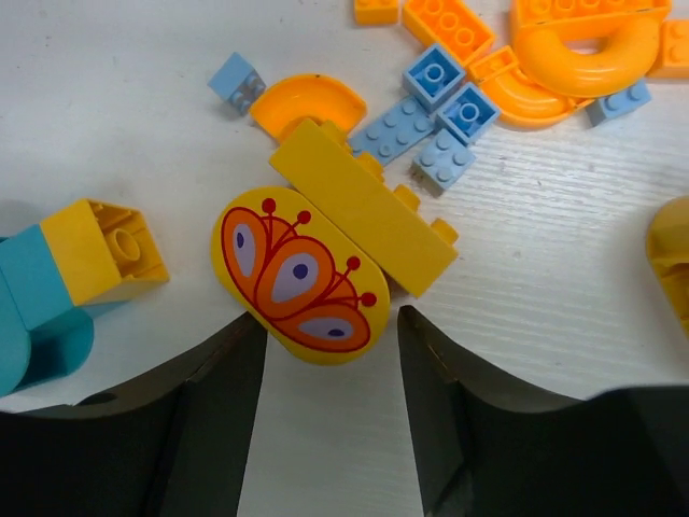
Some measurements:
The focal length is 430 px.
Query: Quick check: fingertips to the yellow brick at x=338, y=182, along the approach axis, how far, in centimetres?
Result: 2.2 centimetres
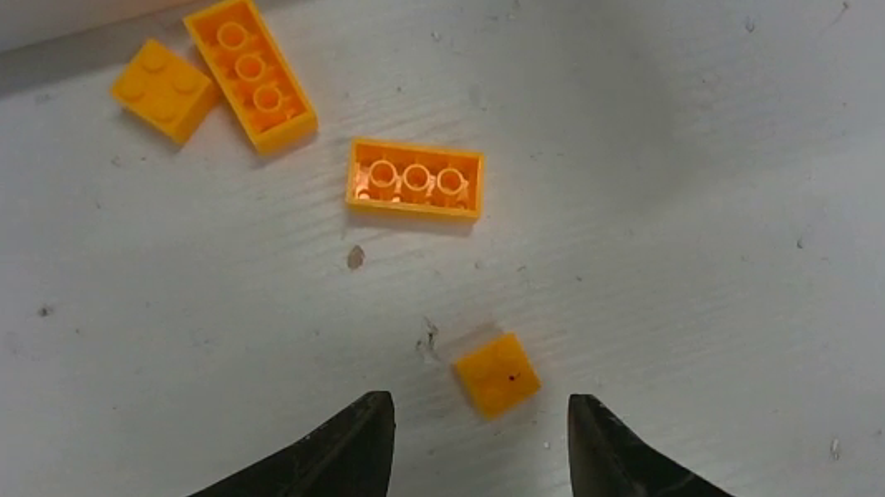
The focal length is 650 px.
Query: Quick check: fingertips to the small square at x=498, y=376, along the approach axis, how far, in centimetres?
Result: 1.2 centimetres
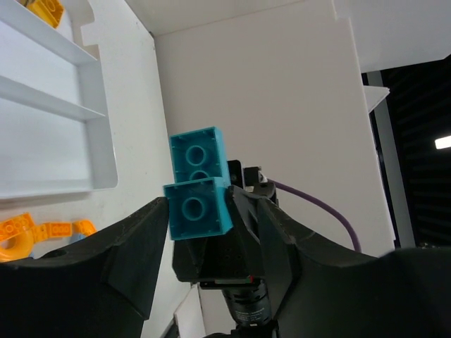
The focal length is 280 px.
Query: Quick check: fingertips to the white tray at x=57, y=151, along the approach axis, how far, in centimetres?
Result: 14.0 centimetres
